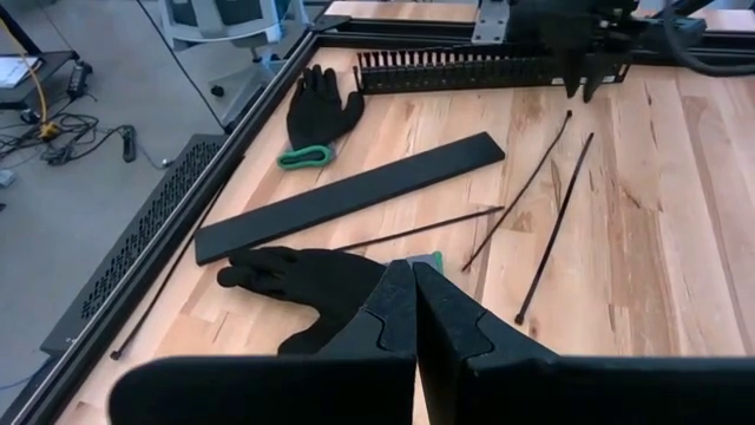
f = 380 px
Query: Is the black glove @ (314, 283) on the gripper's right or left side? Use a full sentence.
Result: Compared with the jaws, the black glove @ (314, 283) is off to the left.
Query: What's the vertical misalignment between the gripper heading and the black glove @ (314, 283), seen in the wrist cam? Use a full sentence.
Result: Relative to where the jaws point in the wrist view, the black glove @ (314, 283) is 141 mm down.
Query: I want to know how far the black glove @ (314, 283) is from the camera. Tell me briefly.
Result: The depth of the black glove @ (314, 283) is 386 mm.
